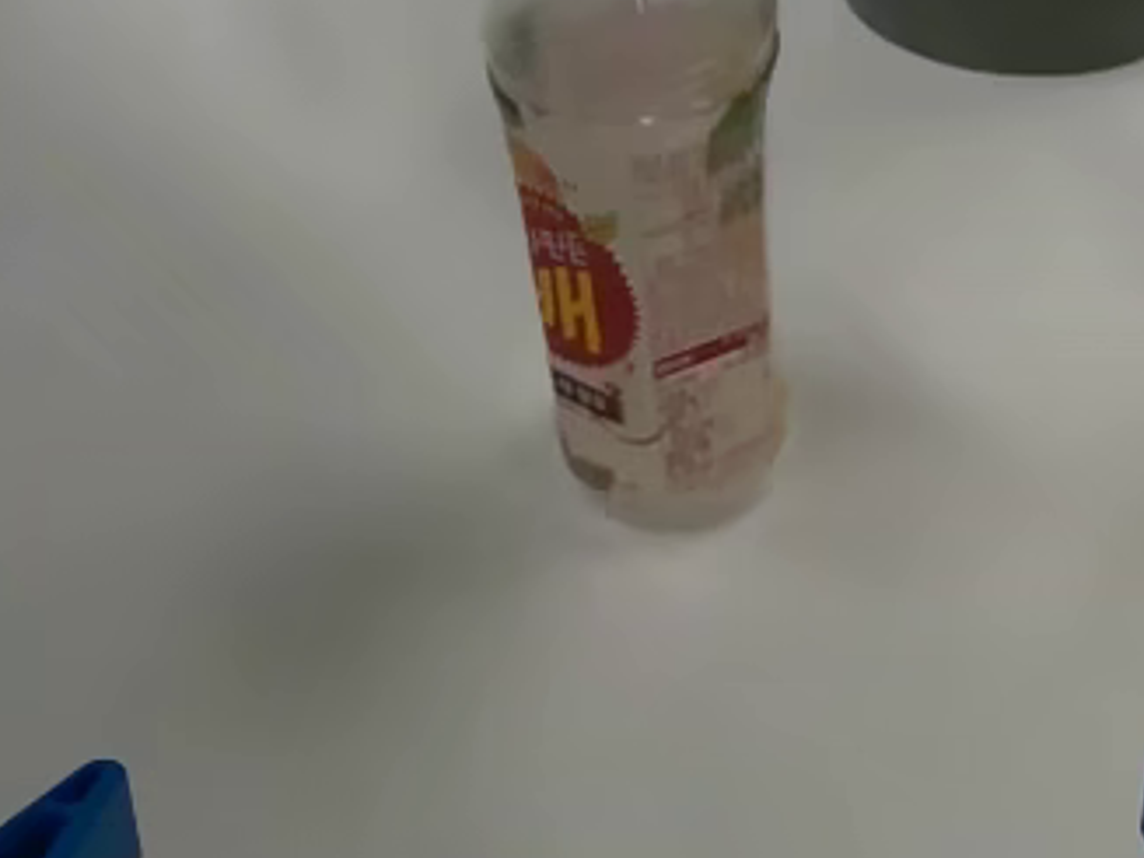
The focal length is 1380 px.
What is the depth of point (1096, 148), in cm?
50.2
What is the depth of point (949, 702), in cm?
35.1
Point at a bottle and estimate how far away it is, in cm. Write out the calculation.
Location: (627, 47)
Endpoints: (506, 121), (761, 116)
Size in the image = sqrt((761 - 506)**2 + (121 - 116)**2) = 255 px
True size ~ 5.7 cm
Distance from the camera = focal length * true size / size in the image = 1380 * 5.7 / 255 = 30.8 cm
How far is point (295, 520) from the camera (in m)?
0.41
